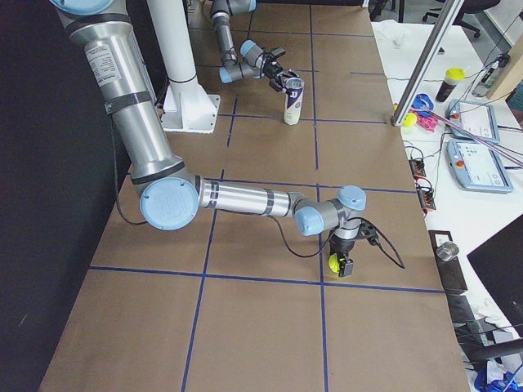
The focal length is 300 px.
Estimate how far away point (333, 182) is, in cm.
124.8
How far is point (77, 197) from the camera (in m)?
1.085
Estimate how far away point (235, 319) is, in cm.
94.1
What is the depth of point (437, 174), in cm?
139.7
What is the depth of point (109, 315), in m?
0.950
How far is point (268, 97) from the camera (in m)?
1.559
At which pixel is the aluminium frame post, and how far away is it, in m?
(447, 13), 1.021 m
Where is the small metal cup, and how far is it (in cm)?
(448, 251), 108.5 cm
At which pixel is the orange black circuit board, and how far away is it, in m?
(417, 165), 1.381 m
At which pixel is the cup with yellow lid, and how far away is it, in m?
(453, 75), 1.564 m
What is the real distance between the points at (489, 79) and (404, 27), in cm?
78.5
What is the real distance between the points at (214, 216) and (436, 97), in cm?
144.3
